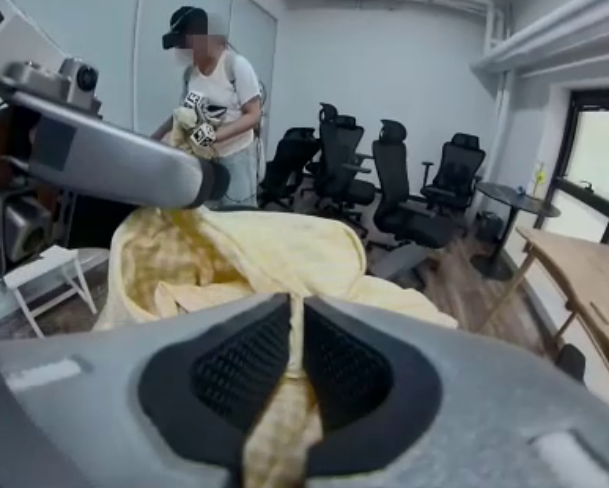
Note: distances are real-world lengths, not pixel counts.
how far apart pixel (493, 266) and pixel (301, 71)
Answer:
359 cm
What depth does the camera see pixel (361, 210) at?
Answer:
Pixel (361, 210) sits about 302 cm away.
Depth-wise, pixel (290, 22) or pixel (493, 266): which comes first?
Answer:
Pixel (493, 266), I think.
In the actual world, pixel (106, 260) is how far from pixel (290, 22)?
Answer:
Estimated: 396 cm.
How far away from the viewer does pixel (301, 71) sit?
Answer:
298 cm, roughly.
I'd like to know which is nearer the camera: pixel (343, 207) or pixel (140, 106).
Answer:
That's pixel (140, 106).
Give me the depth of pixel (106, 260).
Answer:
I'd estimate 164 cm.
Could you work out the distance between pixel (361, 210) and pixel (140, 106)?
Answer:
It comes to 267 cm.
